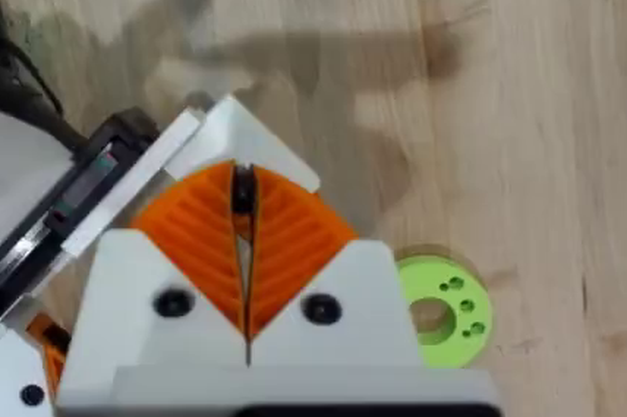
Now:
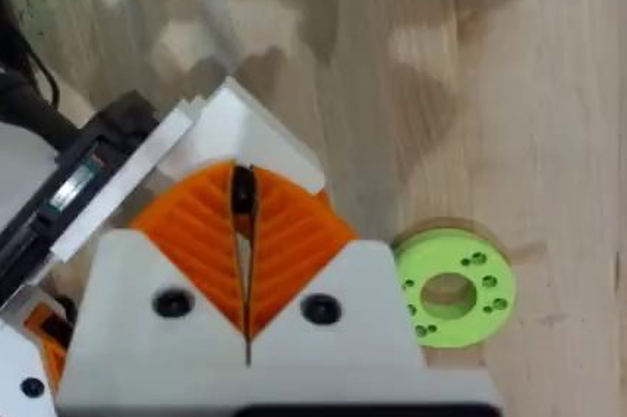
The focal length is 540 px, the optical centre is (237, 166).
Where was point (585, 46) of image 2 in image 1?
[541, 83]
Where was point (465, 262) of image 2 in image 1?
[443, 287]
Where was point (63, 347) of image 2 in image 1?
[63, 352]
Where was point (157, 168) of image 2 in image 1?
[163, 169]
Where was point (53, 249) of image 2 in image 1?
[64, 246]
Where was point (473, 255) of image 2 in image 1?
[451, 280]
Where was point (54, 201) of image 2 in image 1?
[68, 198]
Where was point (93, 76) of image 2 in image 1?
[86, 106]
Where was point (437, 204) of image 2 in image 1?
[414, 231]
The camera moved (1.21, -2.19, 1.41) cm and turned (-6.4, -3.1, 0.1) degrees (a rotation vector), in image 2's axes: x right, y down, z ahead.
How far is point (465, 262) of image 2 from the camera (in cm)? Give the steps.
Match in image 1: (443, 287)
Lens distortion: small
With the camera's turn undone = (443, 287) rotated by (6.4, 3.1, -0.1) degrees = (473, 227)
Parallax in y = 227 - 262 = -35 px
Pixels from centre = 227 - 166 = 61 px
Depth = (focal length * move down - pixels from centre * move ahead) / parallax = (540 * (-2.19) - 61 * 1.41) / (-35) = (-1182.6 - 86.01) / (-35) = -1268.61 / (-35) = 36.2 cm
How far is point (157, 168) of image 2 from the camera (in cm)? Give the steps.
Match in image 1: (163, 169)
Lens distortion: small
With the camera's turn undone = (163, 169) rotated by (6.4, 3.1, -0.1) degrees = (192, 109)
Parallax in y = 109 - 168 = -59 px
Pixels from centre = 109 - 166 = -57 px
Depth = (focal length * move down - pixels from centre * move ahead) / parallax = (540 * (-2.19) - (-57) * 1.41) / (-59) = (-1182.6 - (-80.37)) / (-59) = -1102.23 / (-59) = 18.7 cm
